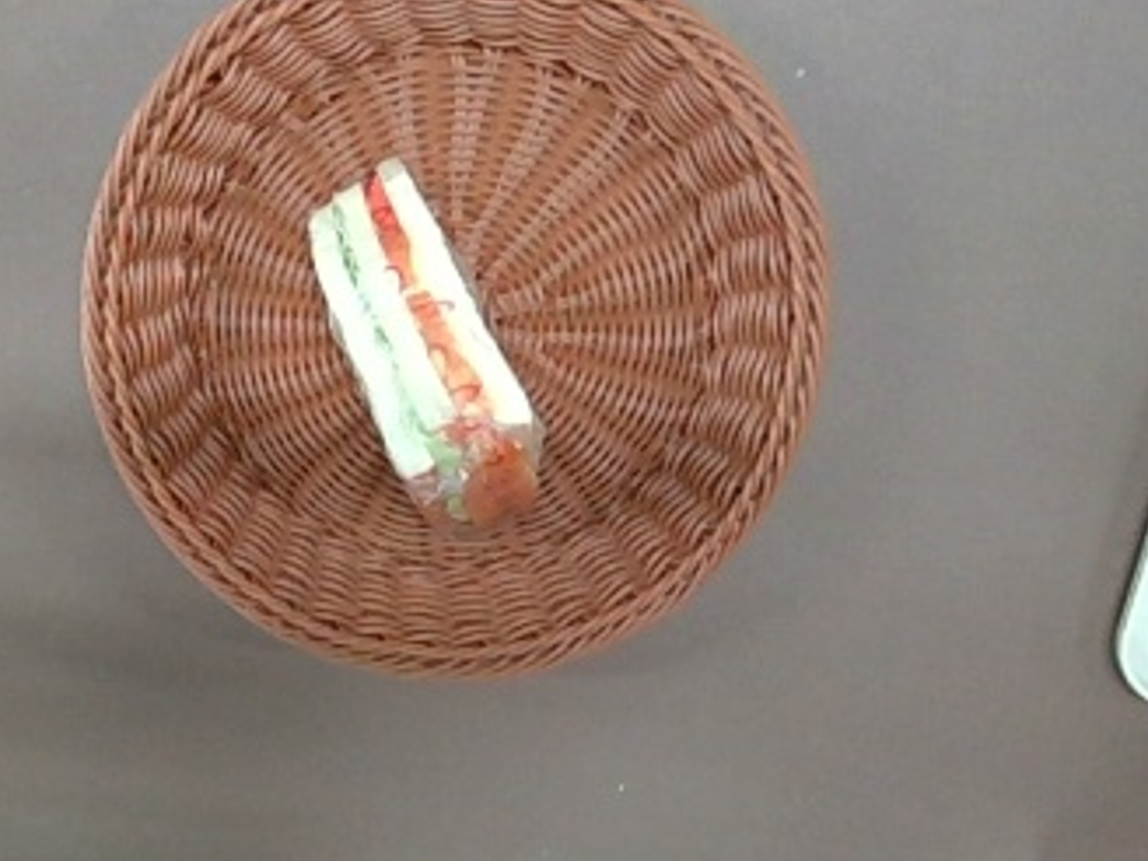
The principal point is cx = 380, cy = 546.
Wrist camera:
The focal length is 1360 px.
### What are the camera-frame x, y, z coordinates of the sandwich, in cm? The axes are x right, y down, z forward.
(1.4, -7.4, 48.7)

